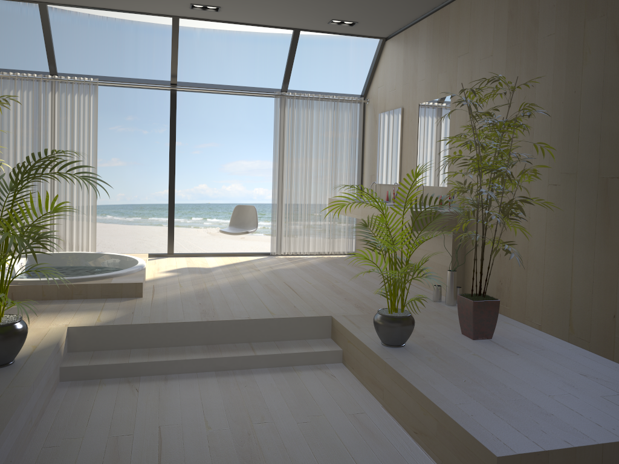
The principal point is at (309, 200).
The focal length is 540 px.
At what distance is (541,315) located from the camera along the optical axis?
3.77 m

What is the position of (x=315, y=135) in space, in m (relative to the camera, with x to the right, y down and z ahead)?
(0.08, -0.84, 6.92)

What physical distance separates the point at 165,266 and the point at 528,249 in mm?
3813

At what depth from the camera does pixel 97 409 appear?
293cm

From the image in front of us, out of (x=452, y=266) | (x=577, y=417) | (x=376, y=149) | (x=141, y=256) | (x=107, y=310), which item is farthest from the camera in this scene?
(x=376, y=149)

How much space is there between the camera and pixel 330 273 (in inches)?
229

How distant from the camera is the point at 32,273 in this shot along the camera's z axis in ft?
17.1

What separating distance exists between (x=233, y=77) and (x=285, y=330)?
13.9 meters

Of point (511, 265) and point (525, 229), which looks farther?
point (511, 265)

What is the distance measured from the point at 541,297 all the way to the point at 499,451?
196 cm

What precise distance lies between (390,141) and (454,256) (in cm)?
201

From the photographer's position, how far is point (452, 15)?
5023 mm

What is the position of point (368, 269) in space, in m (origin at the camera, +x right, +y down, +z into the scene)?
(0.68, 0.80, 6.15)

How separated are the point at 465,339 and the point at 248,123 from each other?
46.2 feet

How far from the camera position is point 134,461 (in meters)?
2.41

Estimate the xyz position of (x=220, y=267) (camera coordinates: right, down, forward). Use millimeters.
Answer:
(-996, 754, 5980)

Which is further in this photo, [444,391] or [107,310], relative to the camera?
[107,310]

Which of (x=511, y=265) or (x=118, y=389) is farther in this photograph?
(x=511, y=265)

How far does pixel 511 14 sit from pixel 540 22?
0.39 m

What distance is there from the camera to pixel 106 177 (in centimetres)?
1582

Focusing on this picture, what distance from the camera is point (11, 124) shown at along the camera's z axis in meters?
5.97

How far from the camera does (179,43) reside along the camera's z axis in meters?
16.4

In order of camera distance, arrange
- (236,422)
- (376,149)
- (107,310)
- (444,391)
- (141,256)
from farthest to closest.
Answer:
(376,149) > (141,256) > (107,310) > (236,422) > (444,391)
